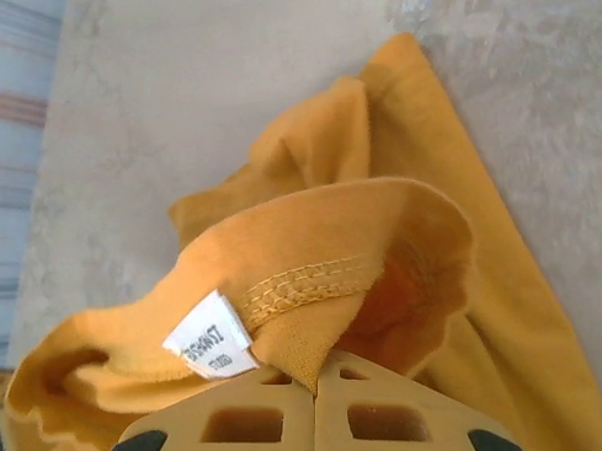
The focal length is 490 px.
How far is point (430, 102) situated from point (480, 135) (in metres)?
0.028

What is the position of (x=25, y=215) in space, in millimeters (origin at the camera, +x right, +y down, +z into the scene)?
(-347, -13, 617)

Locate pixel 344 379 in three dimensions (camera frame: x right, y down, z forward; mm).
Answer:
(7, 25, 80)

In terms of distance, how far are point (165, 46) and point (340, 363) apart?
373 millimetres

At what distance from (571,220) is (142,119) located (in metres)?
0.342

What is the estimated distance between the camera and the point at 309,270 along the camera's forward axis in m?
0.092

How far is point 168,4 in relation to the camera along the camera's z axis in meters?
0.398

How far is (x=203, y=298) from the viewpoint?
3.81 inches

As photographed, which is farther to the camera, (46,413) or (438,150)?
(438,150)

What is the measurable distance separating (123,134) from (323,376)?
0.400 m

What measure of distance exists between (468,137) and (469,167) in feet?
0.051

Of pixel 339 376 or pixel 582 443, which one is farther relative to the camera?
pixel 582 443

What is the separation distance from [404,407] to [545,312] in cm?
14.0

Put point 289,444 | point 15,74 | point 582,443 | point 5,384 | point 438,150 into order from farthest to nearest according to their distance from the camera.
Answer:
point 15,74, point 5,384, point 438,150, point 582,443, point 289,444

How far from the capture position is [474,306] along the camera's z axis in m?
0.197

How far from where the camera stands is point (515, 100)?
20.4 centimetres

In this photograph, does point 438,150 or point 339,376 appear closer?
point 339,376

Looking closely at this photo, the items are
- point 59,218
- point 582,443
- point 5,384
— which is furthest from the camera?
point 59,218

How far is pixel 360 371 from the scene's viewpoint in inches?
3.28

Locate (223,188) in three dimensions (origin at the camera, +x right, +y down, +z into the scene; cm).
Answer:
(-4.8, -2.3, 30.5)

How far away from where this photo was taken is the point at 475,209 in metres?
0.205

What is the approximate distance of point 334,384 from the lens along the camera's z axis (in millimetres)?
78

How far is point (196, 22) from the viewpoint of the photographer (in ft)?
1.209
